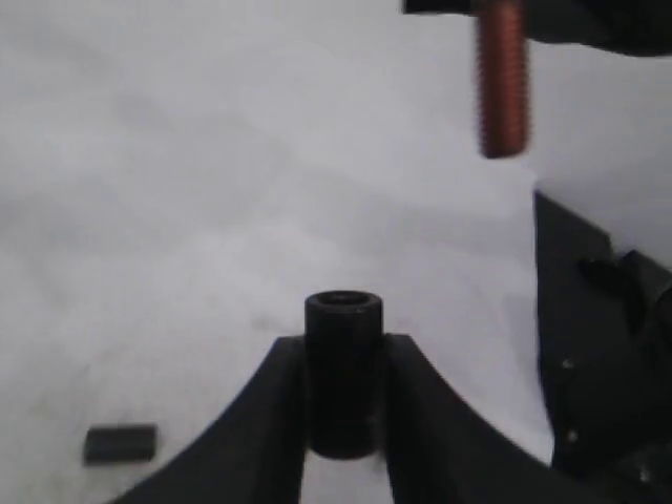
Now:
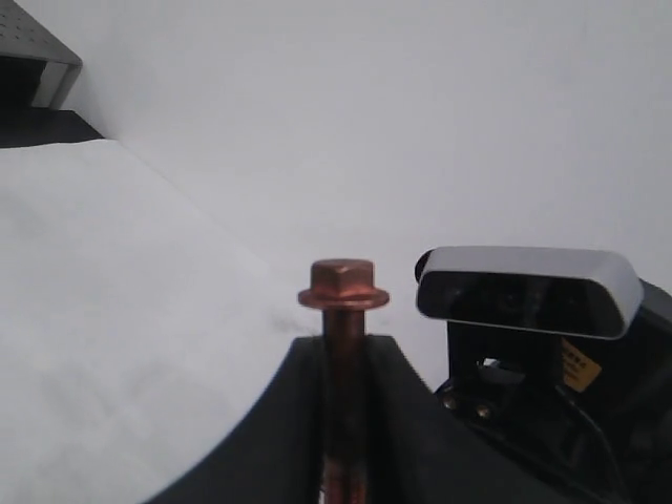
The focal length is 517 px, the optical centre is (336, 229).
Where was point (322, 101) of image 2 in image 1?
out of view
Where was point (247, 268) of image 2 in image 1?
[303, 104]
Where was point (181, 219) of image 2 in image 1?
[222, 68]
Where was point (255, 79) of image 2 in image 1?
out of view
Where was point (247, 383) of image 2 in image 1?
[333, 217]
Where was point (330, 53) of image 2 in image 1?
out of view
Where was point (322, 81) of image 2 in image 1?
out of view
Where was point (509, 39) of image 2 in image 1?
out of view
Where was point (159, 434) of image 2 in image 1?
[264, 277]
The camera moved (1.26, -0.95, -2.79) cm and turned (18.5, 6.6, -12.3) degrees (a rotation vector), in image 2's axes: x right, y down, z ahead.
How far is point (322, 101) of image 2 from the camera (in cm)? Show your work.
Same point in image 1: out of view, so can't triangulate
Depth by eye ≈ 62.0 cm
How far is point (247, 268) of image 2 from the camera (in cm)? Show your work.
Same point in image 1: (303, 104)
Lens distortion: small
Corrected for the turn = (303, 104) rotated by (-18.5, -6.6, 12.3) degrees = (253, 261)
Shift in y = 261 − 268 = -7 px, too small to triangulate
Depth by eye ≈ 68.8 cm
